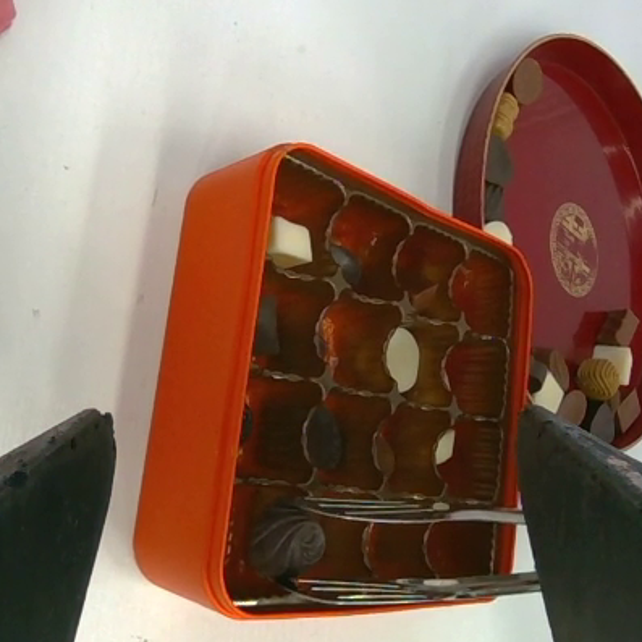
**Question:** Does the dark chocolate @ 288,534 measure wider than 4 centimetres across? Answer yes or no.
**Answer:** No

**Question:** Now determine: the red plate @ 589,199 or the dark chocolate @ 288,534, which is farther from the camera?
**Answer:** The red plate

